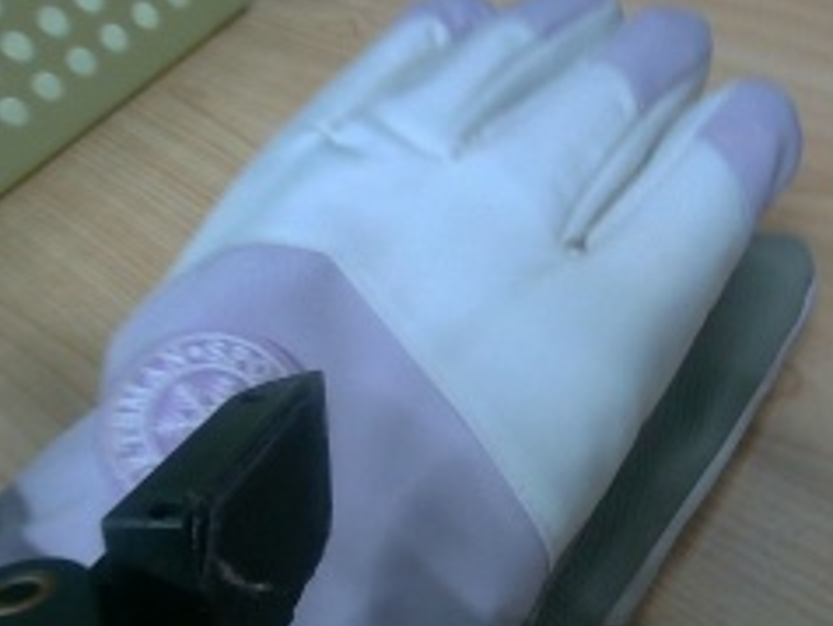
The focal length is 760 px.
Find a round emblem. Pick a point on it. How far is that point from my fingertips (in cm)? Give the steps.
Where the fingertips would meet: at (576, 431), depth: about 11.2 cm
Round emblem: at (201, 365), depth: about 9.7 cm
Forward = object depth - fingertip depth = 9.7 - 11.2 = -1.5 cm
Right of the fingertips: about -4.9 cm
Down from the fingertips: about -0.9 cm
Straight-line distance = sqrt(forward^2 + right^2 + down^2) = sqrt((-1.5)^2 + (-4.9)^2 + (-0.9)^2) = 5.2 cm
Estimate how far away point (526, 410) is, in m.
0.12
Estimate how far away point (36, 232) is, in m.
0.26
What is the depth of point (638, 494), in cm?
16.0
